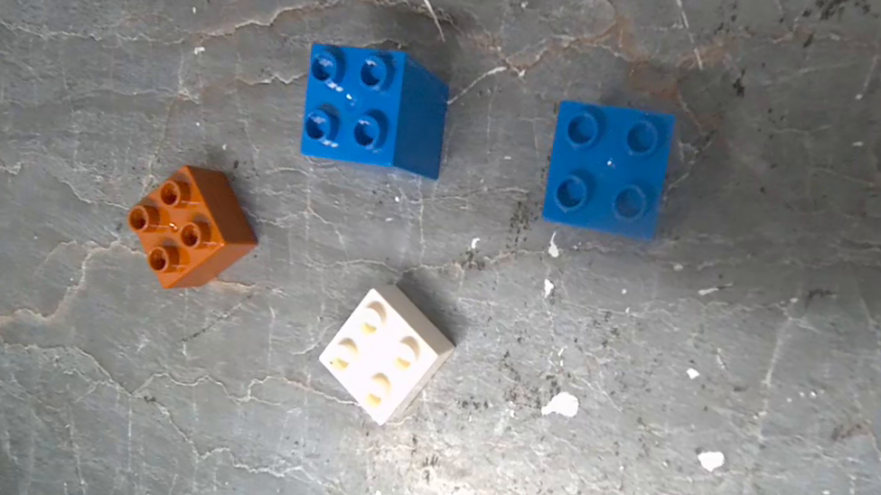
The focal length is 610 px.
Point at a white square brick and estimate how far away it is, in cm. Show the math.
Position in the image: (387, 350)
Edge pixels: (345, 388), (422, 313)
Size in pixels = √((422 − 345)² + (388 − 313)²) = 107 px
Physical size ≈ 3.5 cm
Distance = focal length × physical size ÷ size in pixels = 610 × 3.5 ÷ 107 = 20.0 cm
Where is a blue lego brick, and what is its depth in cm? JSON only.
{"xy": [375, 98], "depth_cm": 18.1}
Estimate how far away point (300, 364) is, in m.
0.232
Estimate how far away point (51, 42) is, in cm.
24.9
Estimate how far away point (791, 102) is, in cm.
18.9
